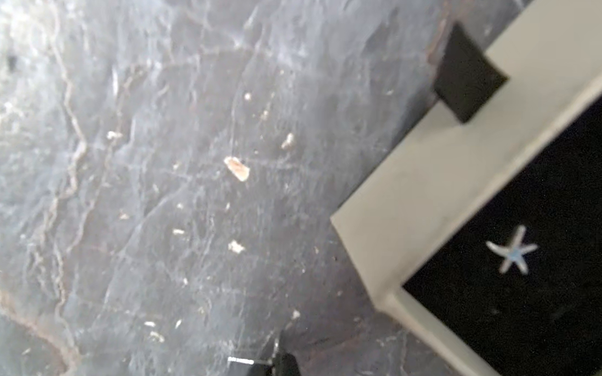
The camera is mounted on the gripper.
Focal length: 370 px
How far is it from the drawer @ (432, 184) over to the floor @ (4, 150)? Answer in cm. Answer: Roughly 8.6 cm.
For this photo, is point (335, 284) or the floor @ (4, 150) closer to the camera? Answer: The floor @ (4, 150) is in front.
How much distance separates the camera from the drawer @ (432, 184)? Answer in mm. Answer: Maybe 67 mm.
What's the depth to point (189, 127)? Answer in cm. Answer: 7.9 cm from the camera.
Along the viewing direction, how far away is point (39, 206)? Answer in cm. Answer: Approximately 7.8 cm.
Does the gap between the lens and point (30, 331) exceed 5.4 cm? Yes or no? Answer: yes
